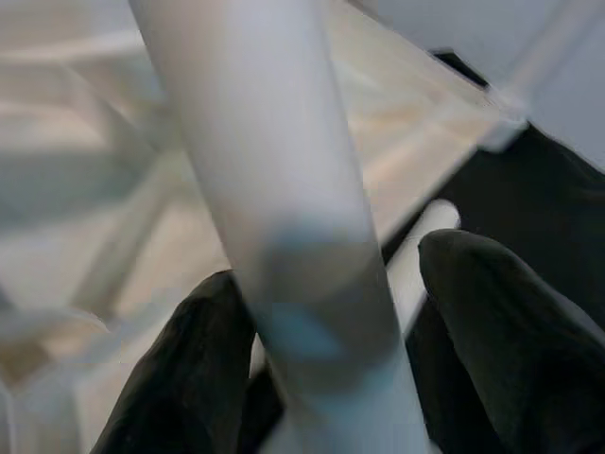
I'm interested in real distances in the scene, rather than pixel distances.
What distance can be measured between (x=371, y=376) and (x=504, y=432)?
28mm

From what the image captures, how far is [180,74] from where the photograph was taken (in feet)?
0.22

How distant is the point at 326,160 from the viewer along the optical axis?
0.244 ft

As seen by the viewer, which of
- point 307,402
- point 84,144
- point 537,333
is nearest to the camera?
point 537,333

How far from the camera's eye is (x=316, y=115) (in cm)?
7.3

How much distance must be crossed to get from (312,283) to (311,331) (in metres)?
0.01

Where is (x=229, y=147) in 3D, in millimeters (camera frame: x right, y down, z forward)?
(-14, -14, 70)

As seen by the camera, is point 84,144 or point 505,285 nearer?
point 505,285

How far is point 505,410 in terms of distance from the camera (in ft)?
0.21

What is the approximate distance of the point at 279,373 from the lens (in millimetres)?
87

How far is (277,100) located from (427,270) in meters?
0.05

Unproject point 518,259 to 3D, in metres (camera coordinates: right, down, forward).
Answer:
(0.042, 0.007, 0.075)

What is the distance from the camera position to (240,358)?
75mm

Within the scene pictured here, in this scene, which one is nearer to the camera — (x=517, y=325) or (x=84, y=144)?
(x=517, y=325)

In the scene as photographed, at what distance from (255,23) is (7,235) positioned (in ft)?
0.54

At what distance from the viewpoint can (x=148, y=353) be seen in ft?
0.22

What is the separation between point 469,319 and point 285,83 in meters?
0.06

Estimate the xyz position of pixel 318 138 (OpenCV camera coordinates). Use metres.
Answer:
(0.003, -0.016, 0.073)

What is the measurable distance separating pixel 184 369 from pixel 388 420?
0.05m

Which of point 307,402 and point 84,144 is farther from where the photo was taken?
point 84,144

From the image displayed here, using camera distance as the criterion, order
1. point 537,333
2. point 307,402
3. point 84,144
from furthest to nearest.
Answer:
point 84,144, point 307,402, point 537,333

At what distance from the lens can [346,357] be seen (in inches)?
3.22

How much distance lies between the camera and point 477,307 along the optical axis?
0.07 metres
